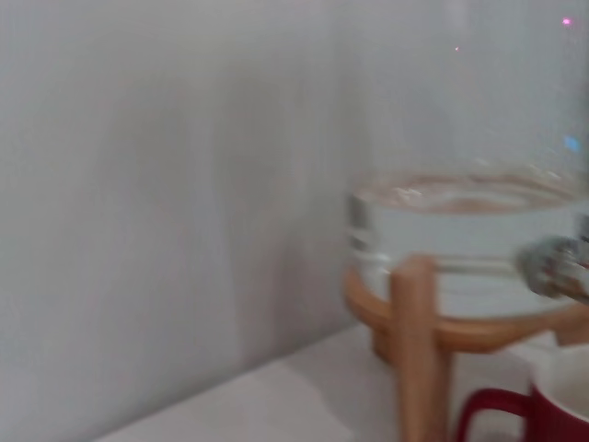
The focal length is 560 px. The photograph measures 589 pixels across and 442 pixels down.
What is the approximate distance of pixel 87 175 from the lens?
0.374 meters

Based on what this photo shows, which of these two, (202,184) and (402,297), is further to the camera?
(202,184)

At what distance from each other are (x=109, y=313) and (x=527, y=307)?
27.7 centimetres

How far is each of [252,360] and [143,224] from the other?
161 mm

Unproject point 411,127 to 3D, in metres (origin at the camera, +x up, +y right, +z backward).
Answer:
(0.091, 0.117, -0.531)

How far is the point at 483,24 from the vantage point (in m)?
0.514

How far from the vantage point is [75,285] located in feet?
1.268

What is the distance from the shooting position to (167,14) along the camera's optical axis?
1.245 feet

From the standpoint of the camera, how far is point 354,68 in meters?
0.483

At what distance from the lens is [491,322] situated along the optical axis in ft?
1.005

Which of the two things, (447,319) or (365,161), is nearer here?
(447,319)

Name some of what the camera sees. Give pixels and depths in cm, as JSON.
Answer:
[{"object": "faucet", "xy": [554, 267], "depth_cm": 28.9}]

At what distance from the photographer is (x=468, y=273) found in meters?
0.307

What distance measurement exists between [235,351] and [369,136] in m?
0.224

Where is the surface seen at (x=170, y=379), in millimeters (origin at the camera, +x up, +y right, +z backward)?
(-123, -92, -443)

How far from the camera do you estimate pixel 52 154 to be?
0.359m

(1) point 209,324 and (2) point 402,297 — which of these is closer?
(2) point 402,297

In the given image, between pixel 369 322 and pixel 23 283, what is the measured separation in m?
0.223
